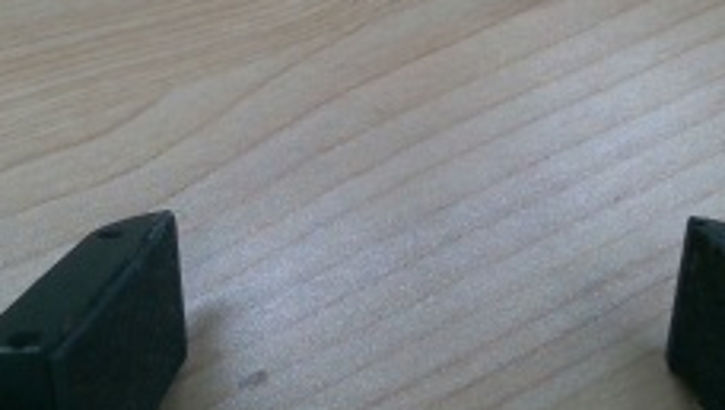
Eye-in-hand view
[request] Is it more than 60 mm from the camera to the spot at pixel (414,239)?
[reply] Yes
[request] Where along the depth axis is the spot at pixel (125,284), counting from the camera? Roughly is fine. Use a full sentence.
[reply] Looking through the camera, the spot at pixel (125,284) is about 85 mm away.
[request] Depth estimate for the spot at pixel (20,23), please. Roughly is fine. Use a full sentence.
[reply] The z-distance from the camera to the spot at pixel (20,23) is 155 mm.
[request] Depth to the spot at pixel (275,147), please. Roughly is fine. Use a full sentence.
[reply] The estimated depth of the spot at pixel (275,147) from the camera is 143 mm.
